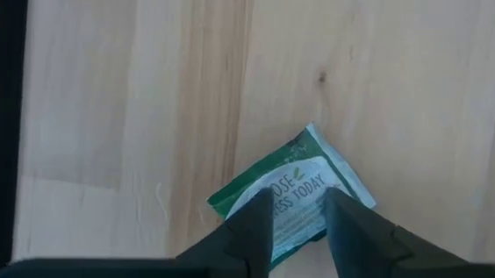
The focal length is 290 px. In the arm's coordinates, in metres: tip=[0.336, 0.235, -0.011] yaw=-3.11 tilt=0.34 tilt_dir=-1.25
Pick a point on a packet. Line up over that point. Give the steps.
Packet: pixel (304, 167)
Where the gripper would land: (300, 205)
Error right in the picture ≈ 0.001 m
Error up in the picture ≈ 0.015 m
Picture right, in the arm's axes = (cos(yaw), sin(yaw)) = (cos(-3.11), sin(-3.11)) = (-1.000, -0.032)
Picture up, in the arm's axes = (-sin(yaw), cos(yaw)) = (0.032, -1.000)
Move = error right × picture right + error up × picture up = 0.001 × (-1.000, -0.032) + 0.015 × (0.032, -1.000) = (-0.001, -0.015) m
New position = tip + move = (0.336, 0.235) + (-0.001, -0.015) = (0.335, 0.220) m
Distance to move = √((-0.001)² + (-0.015)²) = 0.015 m
Lined up before the move (within 0.02 m)? 0.015 < 0.02, so yes
